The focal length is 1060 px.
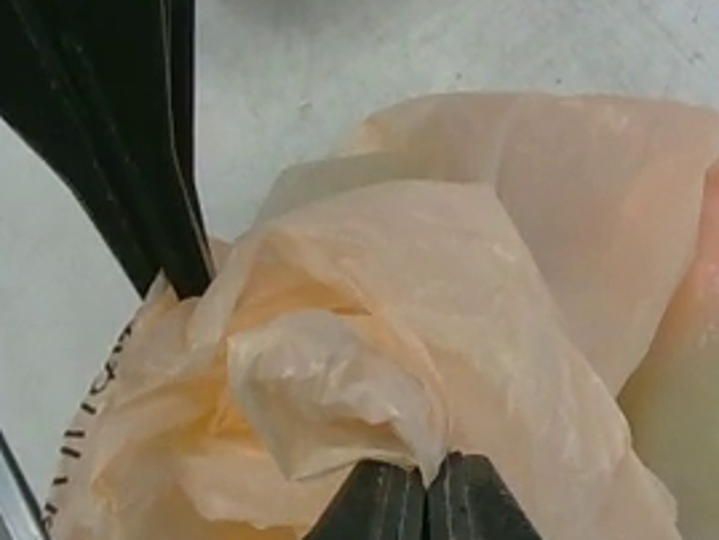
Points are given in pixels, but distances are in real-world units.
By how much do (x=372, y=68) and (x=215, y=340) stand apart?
11.34 inches

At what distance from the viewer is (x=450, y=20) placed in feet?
1.458

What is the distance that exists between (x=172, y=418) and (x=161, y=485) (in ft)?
0.038

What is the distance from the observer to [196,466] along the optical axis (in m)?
0.176

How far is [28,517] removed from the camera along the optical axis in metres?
0.428

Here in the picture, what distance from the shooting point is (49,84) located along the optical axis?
0.564ft

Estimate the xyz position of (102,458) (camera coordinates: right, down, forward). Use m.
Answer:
(-0.043, 0.032, 0.181)

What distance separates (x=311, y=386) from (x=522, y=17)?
1.023 ft

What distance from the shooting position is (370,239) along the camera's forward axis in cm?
18.0

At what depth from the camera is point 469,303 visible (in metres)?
0.172

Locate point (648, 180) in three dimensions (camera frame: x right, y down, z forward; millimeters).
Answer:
(99, -31, 358)

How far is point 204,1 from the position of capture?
0.486m

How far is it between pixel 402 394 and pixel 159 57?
6.9 centimetres

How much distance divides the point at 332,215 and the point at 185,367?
0.036m

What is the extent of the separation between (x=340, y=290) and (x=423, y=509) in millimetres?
56

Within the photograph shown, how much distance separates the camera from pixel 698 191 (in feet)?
1.183

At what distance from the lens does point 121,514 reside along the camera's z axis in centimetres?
18.0

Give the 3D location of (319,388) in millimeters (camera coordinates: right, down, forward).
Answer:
(-6, 18, 156)
